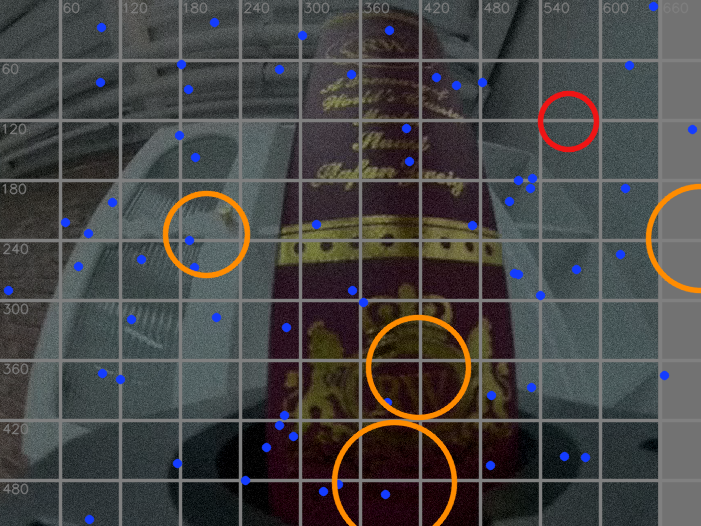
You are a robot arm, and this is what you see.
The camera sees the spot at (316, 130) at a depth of 7.6 cm.
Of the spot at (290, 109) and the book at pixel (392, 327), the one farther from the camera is the spot at (290, 109).
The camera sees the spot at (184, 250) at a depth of 30.5 cm.
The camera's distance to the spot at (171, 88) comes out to 89.3 cm.
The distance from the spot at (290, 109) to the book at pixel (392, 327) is 126.0 cm.
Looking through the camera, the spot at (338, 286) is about 6.2 cm away.
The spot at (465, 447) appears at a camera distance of 4.9 cm.
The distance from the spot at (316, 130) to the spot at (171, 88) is 131.0 cm.
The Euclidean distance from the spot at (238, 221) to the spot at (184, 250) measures 7.9 cm.
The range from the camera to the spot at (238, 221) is 32.2 cm.
